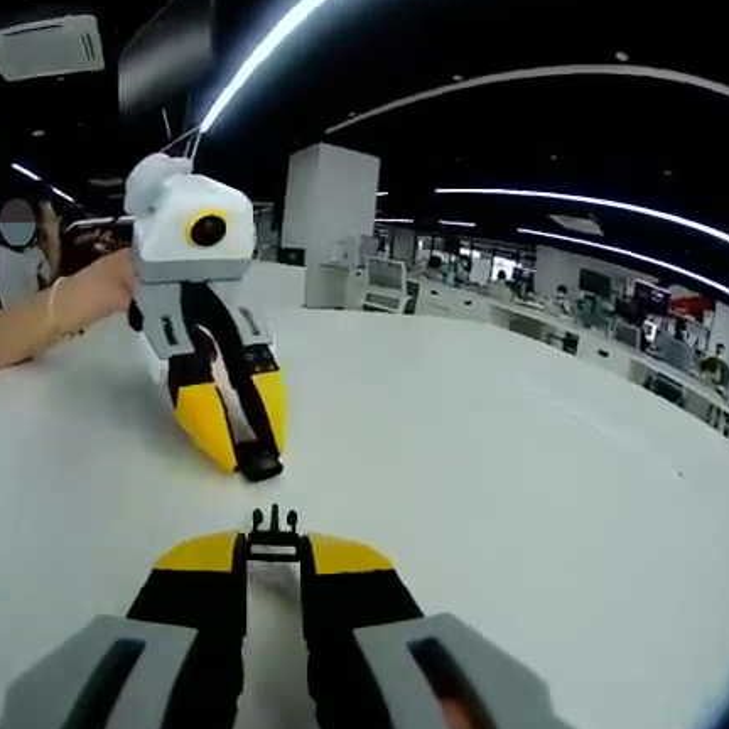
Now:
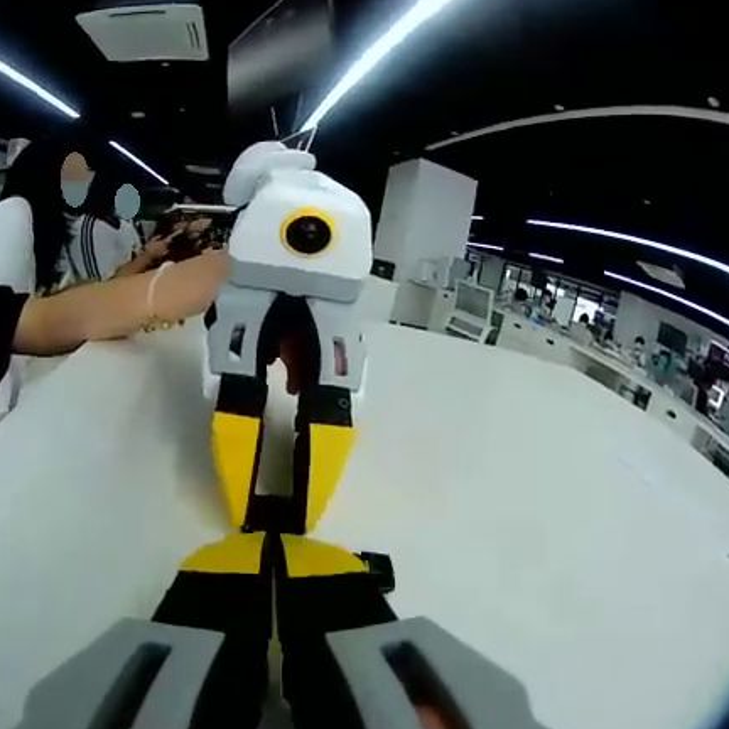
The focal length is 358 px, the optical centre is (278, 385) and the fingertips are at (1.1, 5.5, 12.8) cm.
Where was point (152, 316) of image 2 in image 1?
[54, 331]
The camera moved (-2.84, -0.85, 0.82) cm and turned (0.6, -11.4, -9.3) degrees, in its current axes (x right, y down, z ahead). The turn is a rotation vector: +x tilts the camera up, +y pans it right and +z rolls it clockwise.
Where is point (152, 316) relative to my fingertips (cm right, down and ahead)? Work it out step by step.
Match in image 1: (54, 331)
Lens distortion: too large to triangulate
Estimated depth ≈ 32.4 cm
Right of the camera ≈ -12.1 cm
Down from the camera ≈ -6.6 cm
Offset = (right, down, depth) − fingertips = (-12.1, -6.6, 32.4) − (1.1, 5.5, 12.8) = (-13.2, -12.1, 19.6) cm
Between the fingers? no
